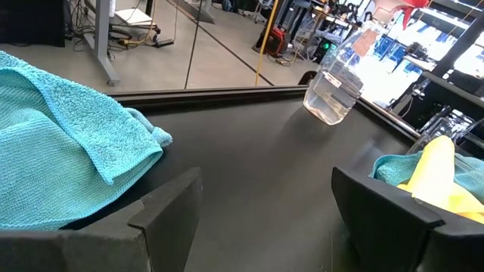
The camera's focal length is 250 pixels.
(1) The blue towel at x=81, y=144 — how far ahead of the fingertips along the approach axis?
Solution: 89 millimetres
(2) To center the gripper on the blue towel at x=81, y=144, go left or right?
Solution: Left
